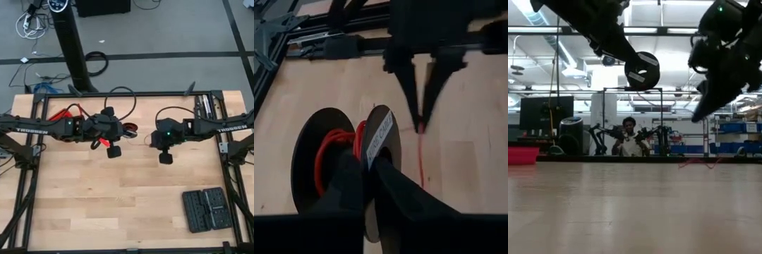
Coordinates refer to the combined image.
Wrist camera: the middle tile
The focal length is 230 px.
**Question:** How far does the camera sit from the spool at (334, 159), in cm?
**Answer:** Around 12.2 cm.

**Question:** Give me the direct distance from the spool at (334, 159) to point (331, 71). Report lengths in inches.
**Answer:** It comes to 15.0 in.

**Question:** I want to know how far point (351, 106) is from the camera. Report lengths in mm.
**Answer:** 405 mm from the camera.

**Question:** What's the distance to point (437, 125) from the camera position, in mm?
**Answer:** It's roughly 356 mm from the lens.

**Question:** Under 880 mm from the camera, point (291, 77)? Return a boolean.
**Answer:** true

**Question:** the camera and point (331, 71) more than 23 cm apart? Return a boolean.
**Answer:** true

